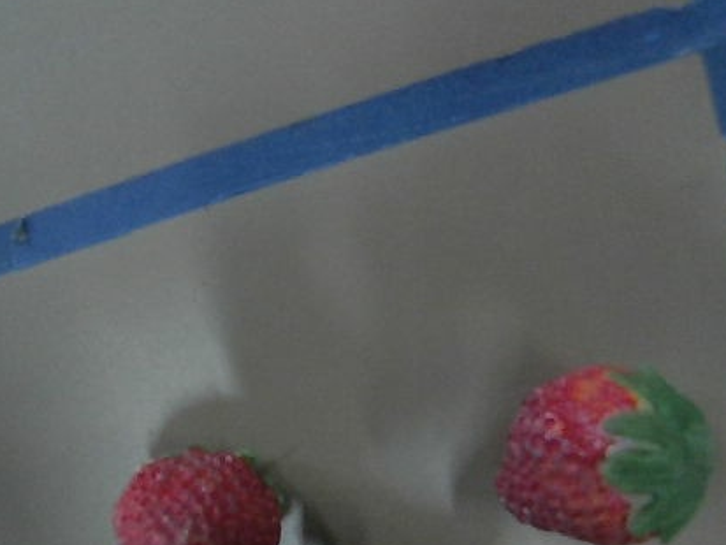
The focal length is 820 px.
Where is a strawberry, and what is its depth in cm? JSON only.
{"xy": [607, 461], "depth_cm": 13.3}
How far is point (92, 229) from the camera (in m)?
0.164
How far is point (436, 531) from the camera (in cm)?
16.7
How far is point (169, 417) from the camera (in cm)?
16.9
